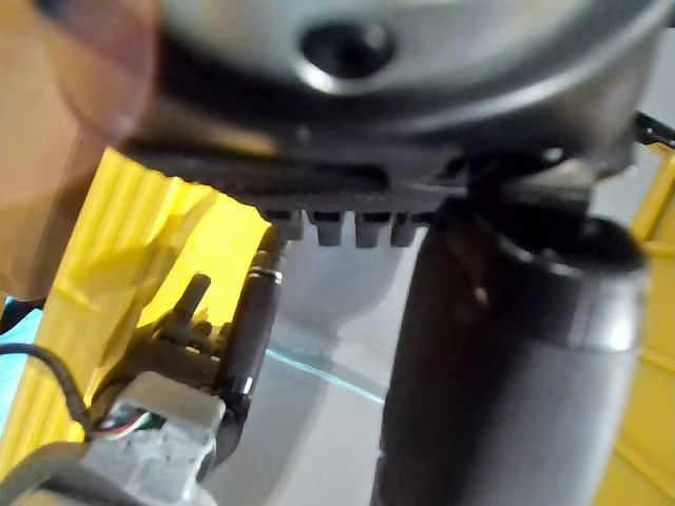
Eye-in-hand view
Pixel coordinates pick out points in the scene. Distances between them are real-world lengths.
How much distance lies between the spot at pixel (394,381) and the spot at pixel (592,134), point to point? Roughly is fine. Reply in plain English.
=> A string stretched from the spot at pixel (394,381) to the spot at pixel (592,134) would measure 6 centimetres.
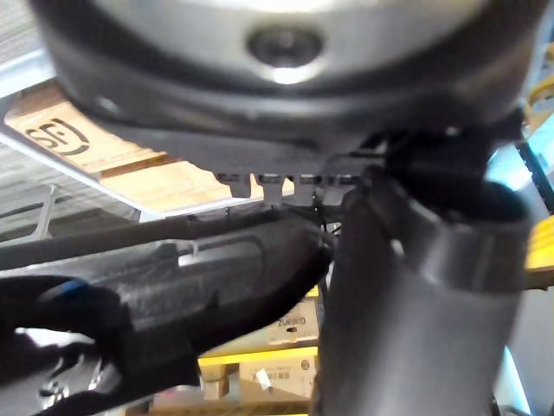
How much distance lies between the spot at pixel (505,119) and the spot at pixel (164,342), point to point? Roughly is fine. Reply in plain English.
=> A string stretched from the spot at pixel (505,119) to the spot at pixel (164,342) would measure 14 centimetres.
